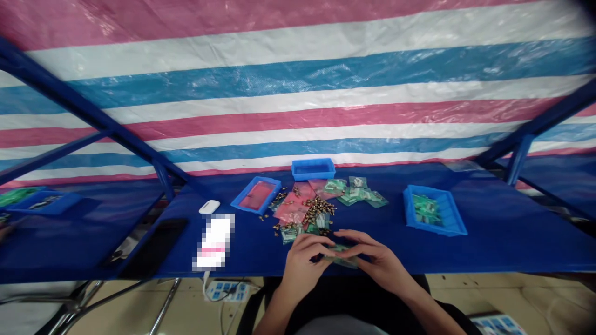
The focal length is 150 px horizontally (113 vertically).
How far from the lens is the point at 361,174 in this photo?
630 mm

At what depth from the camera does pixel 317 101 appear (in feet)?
1.267

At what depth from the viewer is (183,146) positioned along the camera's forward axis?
0.491 metres

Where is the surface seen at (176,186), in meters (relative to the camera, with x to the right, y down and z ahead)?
(-0.541, 0.108, 0.658)

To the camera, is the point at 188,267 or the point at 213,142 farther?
the point at 213,142

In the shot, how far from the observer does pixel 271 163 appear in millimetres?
569

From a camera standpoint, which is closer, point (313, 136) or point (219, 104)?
point (219, 104)

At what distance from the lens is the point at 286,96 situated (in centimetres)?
37.2

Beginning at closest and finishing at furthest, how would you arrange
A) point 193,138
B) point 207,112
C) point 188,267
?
1. point 188,267
2. point 207,112
3. point 193,138

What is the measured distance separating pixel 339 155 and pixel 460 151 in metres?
0.422

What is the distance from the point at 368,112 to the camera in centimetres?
41.7

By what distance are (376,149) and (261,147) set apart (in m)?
0.404

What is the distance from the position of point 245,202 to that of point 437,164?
2.480ft

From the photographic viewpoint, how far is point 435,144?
1.575ft

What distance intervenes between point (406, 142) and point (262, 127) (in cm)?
46.7

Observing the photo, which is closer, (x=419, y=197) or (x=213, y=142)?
(x=419, y=197)

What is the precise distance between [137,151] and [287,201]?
520 mm

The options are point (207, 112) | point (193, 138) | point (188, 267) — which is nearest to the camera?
point (188, 267)

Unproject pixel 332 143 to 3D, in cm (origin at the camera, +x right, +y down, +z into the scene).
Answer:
(12.5, -11.8, 51.2)

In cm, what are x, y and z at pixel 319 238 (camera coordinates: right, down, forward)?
(4.5, 18.8, 29.6)

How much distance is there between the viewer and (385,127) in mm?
461

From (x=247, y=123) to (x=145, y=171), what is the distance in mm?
513

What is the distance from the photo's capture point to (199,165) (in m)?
0.564
